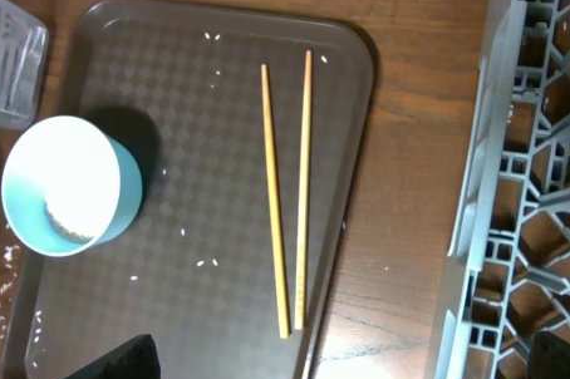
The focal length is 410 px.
**Shifting the gripper to the camera's left: is that moving closer to the light-blue cup?**
yes

**If a perception system reported the light-blue cup's side relative to the gripper in the camera view without error, which side would it report, left or right?**
left

